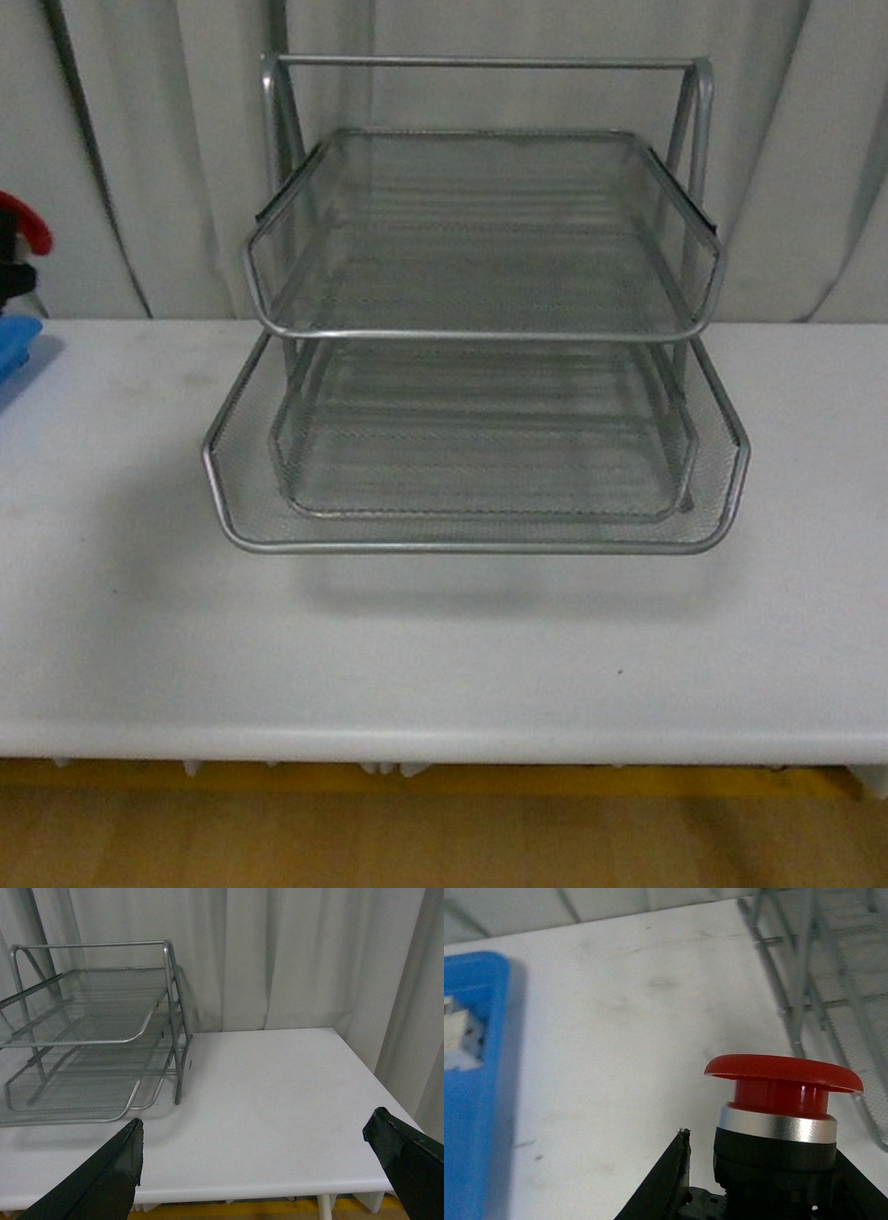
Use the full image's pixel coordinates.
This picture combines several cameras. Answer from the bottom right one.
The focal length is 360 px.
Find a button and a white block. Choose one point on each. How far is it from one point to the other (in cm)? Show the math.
Button: at (784, 1100), depth ~ 7.7 cm
White block: at (447, 1032), depth ~ 31.6 cm
Difference in the image plane ~ 25.6 cm
Depth difference = 31.6 - 7.7 = 23.9 cm
Total distance = sqrt(difference in the image plane**2 + depth difference**2) = sqrt(25.6**2 + 23.9**2) = 35.0 cm
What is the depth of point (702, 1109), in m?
0.321
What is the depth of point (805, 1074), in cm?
7.4
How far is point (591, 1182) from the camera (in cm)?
29.1
